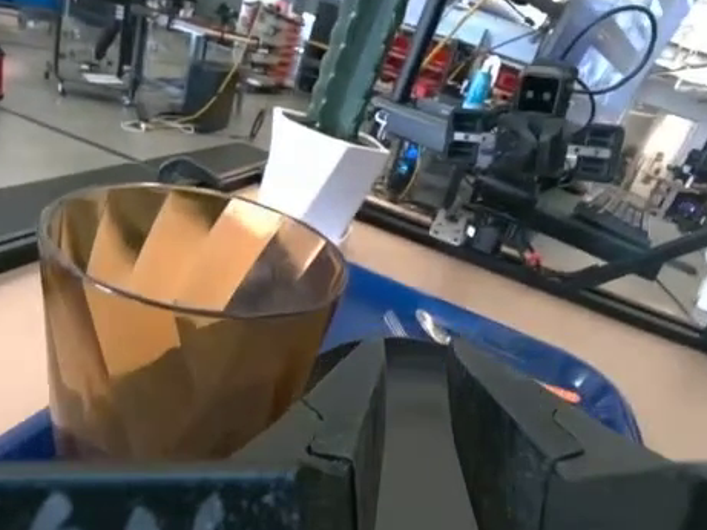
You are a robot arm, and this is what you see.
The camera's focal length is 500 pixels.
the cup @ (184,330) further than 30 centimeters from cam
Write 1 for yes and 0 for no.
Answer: 0
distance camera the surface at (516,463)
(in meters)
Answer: Depth: 0.072 meters.
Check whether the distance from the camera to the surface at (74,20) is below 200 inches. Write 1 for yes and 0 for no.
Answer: 1
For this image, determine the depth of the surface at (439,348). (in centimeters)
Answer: Estimated at 42.7 centimeters.
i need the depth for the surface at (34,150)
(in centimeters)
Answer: It's roughly 279.6 centimeters from the lens.
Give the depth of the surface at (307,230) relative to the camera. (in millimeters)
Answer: Close to 184 millimeters.
